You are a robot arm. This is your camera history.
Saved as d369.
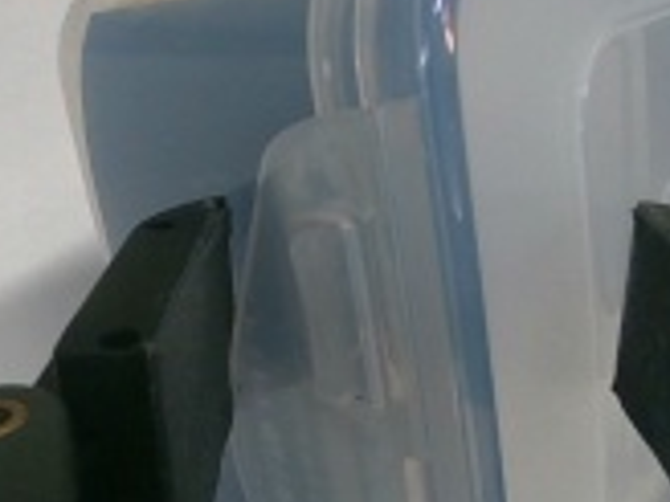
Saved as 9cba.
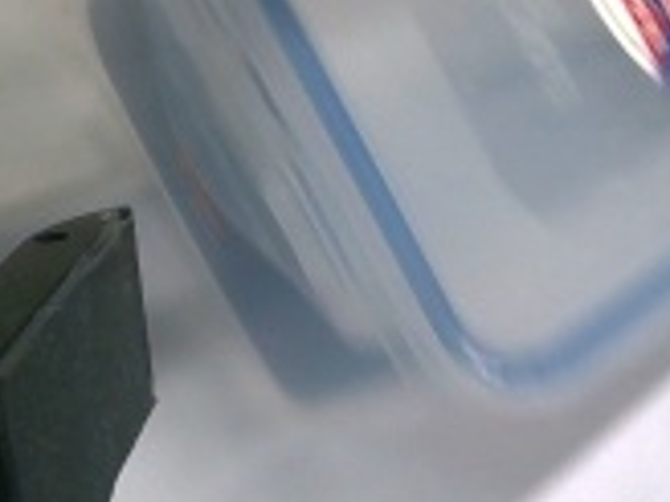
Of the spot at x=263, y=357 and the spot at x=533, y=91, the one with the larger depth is the spot at x=263, y=357.
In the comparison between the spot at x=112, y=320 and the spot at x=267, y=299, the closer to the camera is the spot at x=112, y=320.
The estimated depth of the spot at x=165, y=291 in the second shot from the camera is 19.7 centimetres.
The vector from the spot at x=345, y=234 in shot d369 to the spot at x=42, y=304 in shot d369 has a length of 9.8 centimetres.
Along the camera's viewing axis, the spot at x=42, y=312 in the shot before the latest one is 17.0 centimetres out.
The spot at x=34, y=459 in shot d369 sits 6.8 centimetres from the camera.
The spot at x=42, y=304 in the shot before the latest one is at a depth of 17.1 centimetres.
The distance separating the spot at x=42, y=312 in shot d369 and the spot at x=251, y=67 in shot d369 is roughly 8.8 centimetres.
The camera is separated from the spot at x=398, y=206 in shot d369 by 8.7 centimetres.
